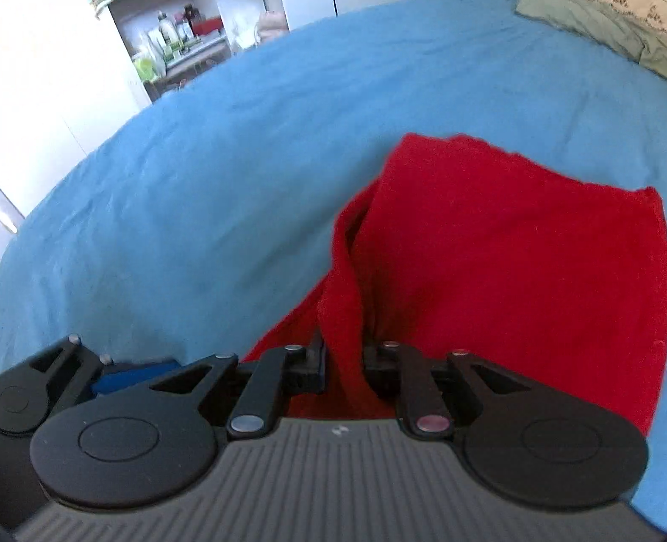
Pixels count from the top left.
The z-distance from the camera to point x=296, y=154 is 29 cm.
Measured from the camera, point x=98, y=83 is 70 cm away.
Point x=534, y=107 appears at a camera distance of 29 cm.
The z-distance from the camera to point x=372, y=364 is 10 cm.
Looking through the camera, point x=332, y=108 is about 33 cm away.
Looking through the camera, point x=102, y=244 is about 27 cm away.
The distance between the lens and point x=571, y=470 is 4 cm.
